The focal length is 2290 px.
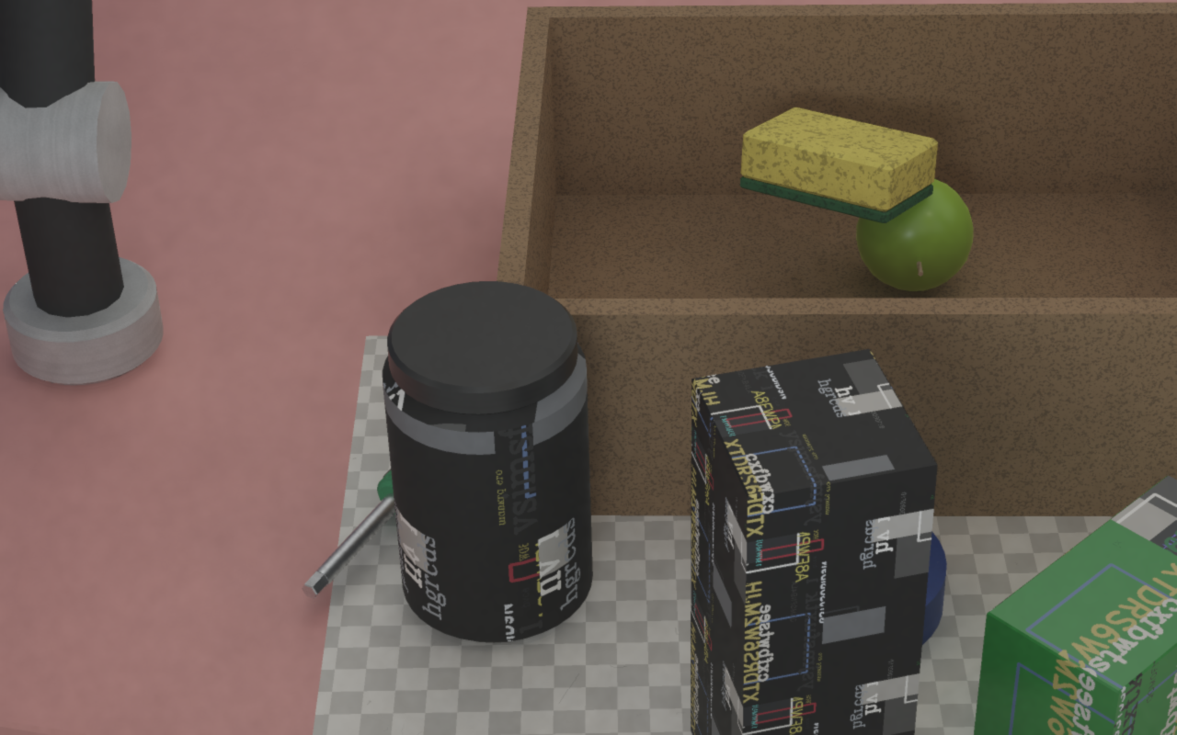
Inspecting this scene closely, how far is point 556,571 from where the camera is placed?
1027 millimetres

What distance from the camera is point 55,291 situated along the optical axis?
1.194 metres

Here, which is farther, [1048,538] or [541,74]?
[541,74]

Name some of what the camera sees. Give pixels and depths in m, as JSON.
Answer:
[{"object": "sponge", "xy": [839, 164], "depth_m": 1.179}, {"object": "box", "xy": [807, 550], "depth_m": 0.848}]

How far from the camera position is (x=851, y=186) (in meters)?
1.180

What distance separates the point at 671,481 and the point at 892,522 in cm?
26.3

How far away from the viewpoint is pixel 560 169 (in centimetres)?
133.5

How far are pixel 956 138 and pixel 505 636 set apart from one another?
1.481 ft

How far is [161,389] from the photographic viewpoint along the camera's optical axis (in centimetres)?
120.8

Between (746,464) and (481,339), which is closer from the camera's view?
(746,464)

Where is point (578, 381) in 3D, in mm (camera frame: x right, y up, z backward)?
(-4, -6, -990)

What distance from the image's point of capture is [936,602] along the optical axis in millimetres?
1033

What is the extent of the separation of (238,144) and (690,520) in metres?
0.450

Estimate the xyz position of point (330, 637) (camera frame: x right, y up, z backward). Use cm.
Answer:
(-11.8, -12.4, -105.2)

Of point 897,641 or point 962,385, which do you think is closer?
point 897,641

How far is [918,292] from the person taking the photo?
4.123ft

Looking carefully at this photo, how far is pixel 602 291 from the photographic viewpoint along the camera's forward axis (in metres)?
1.265

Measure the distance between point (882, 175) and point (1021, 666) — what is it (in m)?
0.318
